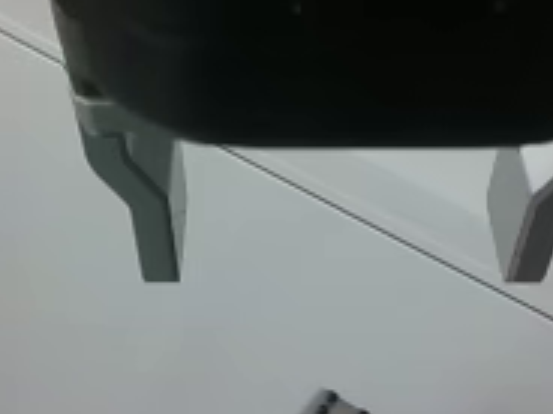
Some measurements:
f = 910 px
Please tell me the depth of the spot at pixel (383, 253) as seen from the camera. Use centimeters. Estimated at 120.5 cm.
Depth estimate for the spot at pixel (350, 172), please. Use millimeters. 1325 mm.
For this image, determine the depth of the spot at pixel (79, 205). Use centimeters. Its depth is about 134.1 cm.
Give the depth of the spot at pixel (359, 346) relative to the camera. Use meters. Somewhere near 1.243 m.
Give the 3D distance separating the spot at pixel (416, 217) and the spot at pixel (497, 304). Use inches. Approximately 6.4 in.
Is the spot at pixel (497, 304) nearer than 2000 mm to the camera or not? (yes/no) yes
